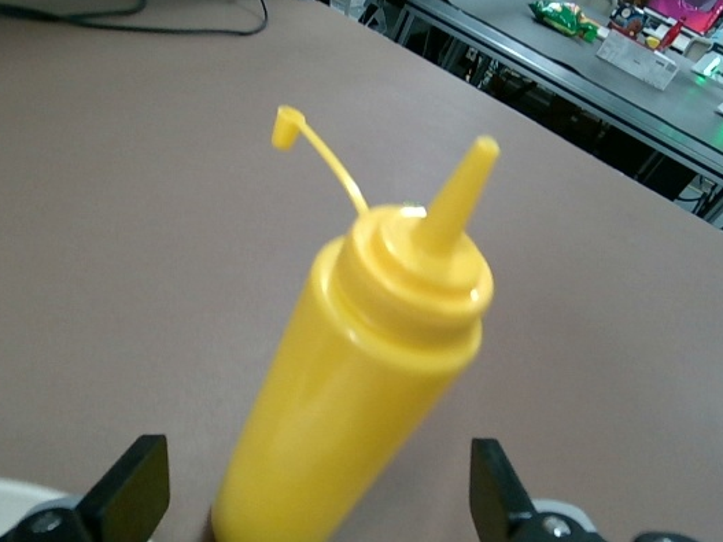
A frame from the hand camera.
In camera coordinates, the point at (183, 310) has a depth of twenty-eight centimetres.
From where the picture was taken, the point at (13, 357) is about twenty-three centimetres away.
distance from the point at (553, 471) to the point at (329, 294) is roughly twenty-three centimetres
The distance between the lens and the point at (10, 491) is seventeen centimetres.
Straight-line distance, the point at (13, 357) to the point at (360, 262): nineteen centimetres.
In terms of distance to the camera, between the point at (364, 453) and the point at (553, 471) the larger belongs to the point at (553, 471).
